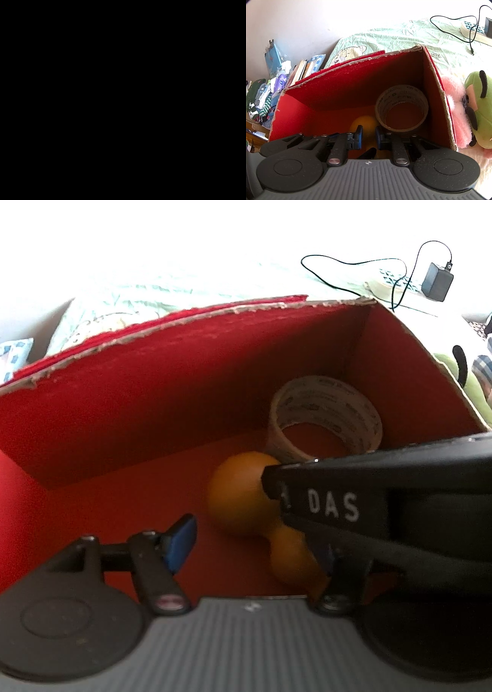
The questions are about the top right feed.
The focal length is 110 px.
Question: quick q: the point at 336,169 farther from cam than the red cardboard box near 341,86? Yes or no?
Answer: No.

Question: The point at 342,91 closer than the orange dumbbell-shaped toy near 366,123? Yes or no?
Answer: No.

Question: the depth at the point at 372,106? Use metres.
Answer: The point at 372,106 sits about 0.254 m away.

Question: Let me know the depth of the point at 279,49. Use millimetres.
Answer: Close to 550 mm.

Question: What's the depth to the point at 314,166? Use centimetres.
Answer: 4.8 cm from the camera.

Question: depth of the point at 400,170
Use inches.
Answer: Approximately 1.9 in.

